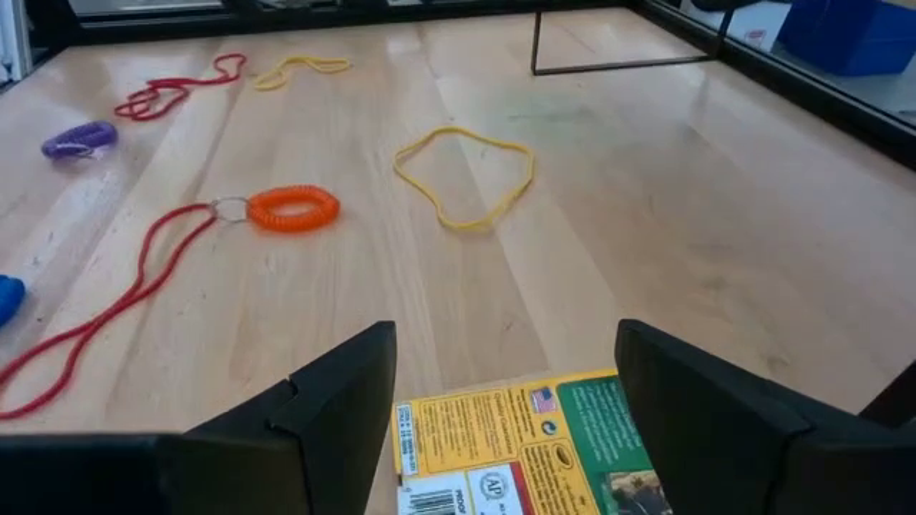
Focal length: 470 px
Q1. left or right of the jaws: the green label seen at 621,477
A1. right

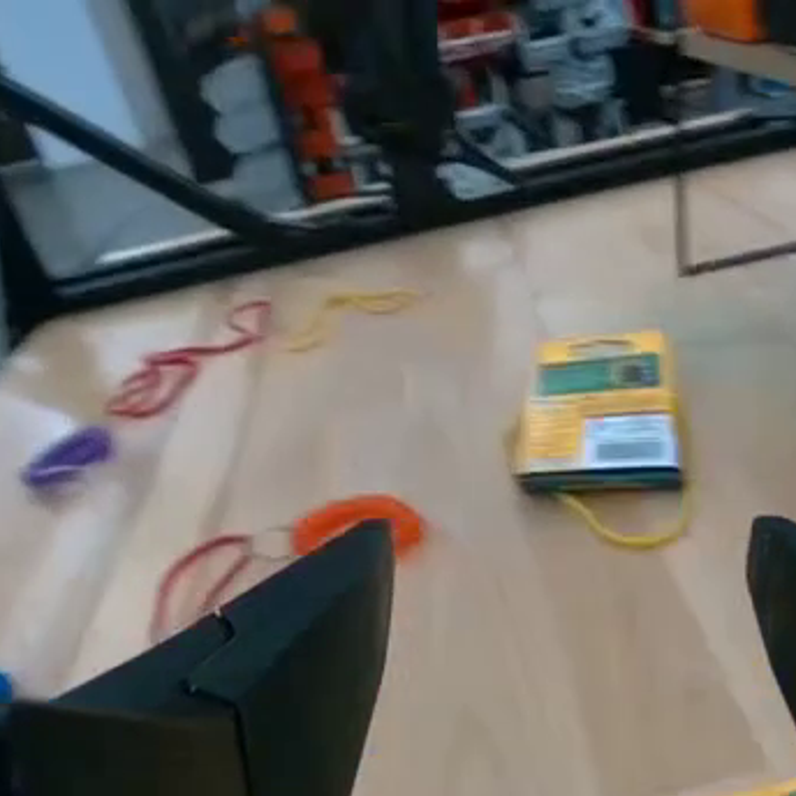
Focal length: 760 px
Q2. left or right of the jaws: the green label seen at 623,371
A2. right

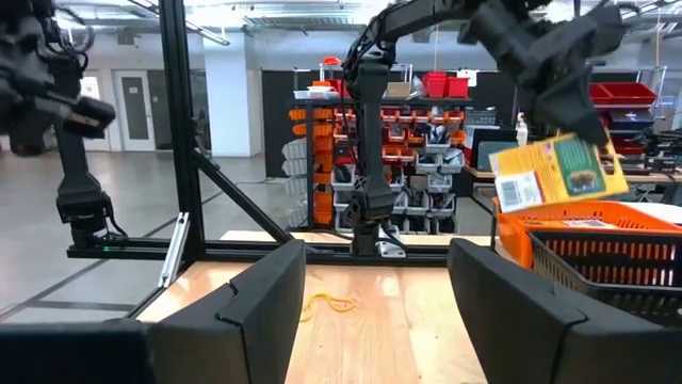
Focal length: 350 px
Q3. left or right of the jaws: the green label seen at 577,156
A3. right

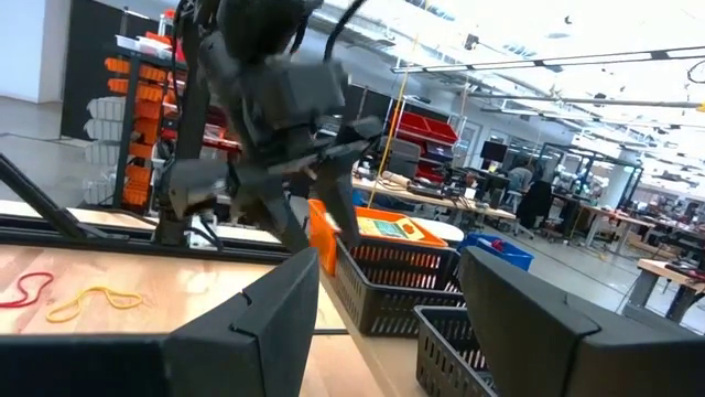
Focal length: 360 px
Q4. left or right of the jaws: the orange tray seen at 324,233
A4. left

